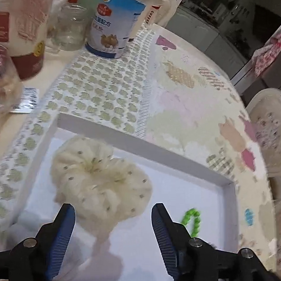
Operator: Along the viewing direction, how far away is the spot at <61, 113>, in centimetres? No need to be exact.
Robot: 23 centimetres.
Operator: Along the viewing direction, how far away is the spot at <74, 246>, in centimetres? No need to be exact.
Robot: 15 centimetres.
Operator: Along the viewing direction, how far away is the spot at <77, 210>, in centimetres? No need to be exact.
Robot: 17 centimetres.
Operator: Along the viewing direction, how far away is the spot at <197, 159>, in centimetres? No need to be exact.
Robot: 35 centimetres.
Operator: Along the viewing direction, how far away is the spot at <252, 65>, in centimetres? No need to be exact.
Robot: 164 centimetres.
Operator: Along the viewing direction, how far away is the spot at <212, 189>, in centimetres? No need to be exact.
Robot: 32 centimetres.
